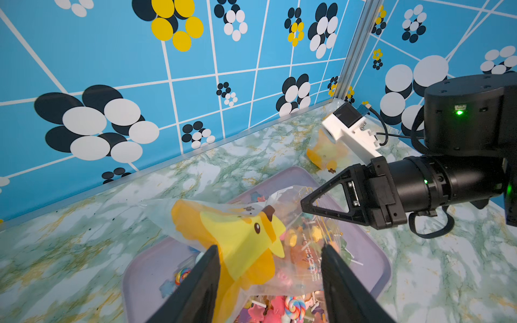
**Question:** Move the jaws to point at the lilac tray @ 151,268: how far each way? Give it in mm. No need to be exact. Don't use digits.
**Answer:** one hundred eighty-eight millimetres to the left, two hundred three millimetres down

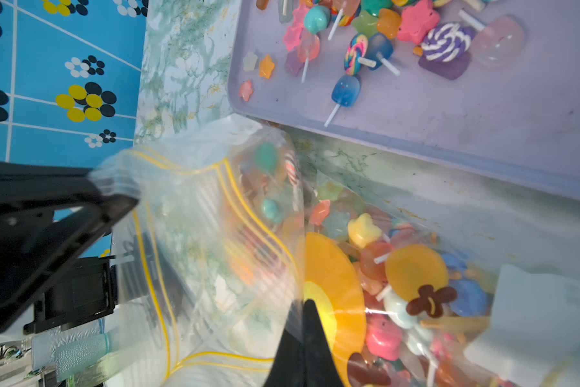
**Question:** Move the jaws to point at the lilac plastic tray @ 504,123: how far each way? Give it in mm. No need to be exact. Don't use digits.
**Answer:** one hundred seventeen millimetres to the right, sixty-five millimetres up

